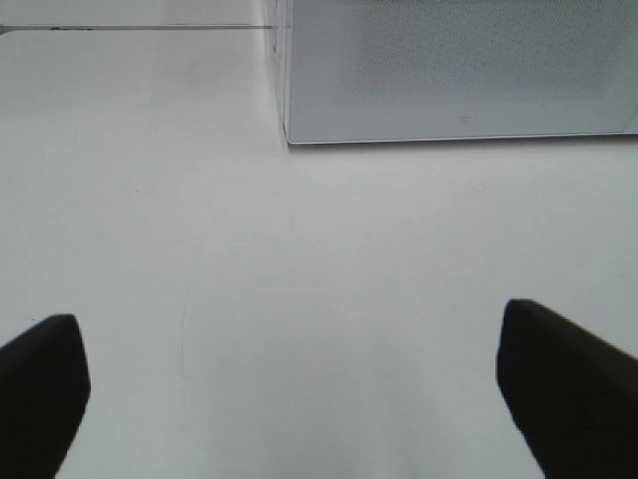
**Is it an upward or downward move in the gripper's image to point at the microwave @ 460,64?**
Up from the camera's view.

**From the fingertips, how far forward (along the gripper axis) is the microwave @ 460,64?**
Estimated 15.5 in.

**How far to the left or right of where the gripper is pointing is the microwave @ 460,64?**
For the microwave @ 460,64: 6.0 in right.

